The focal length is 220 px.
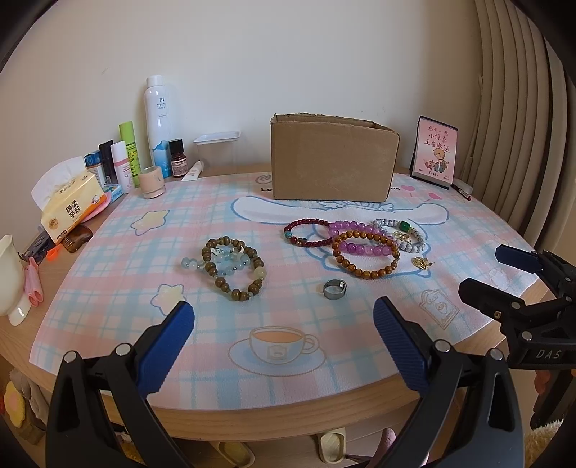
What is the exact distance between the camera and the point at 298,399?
4.38 inches

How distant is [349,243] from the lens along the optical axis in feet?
0.778

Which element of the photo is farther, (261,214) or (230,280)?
(261,214)

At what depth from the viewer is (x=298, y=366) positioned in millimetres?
130

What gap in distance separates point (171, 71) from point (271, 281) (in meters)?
0.496

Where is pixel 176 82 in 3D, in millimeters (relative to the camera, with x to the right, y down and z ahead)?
(-238, -353, 352)

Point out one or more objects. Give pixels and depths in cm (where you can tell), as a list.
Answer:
- silver ring (335, 289)
- round wooden worktop (252, 419): 9.9 cm
- brown bracelet (232, 266)
- purple bracelet (351, 248)
- open cardboard box (333, 162): 28.3 cm
- dark-red bracelet (306, 232)

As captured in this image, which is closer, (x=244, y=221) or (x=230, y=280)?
(x=230, y=280)

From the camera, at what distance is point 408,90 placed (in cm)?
42.3

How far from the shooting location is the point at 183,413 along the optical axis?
0.096 metres

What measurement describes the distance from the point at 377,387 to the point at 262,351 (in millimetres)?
84

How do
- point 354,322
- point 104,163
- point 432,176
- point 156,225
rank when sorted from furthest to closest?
1. point 432,176
2. point 104,163
3. point 156,225
4. point 354,322

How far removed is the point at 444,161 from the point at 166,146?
0.627 m

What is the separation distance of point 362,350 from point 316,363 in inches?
1.39

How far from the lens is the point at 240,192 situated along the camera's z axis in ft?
1.126

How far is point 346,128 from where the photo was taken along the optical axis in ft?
0.825

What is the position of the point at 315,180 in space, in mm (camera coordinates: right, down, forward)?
(44, -87, 301)

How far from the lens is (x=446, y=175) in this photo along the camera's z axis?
0.391 meters
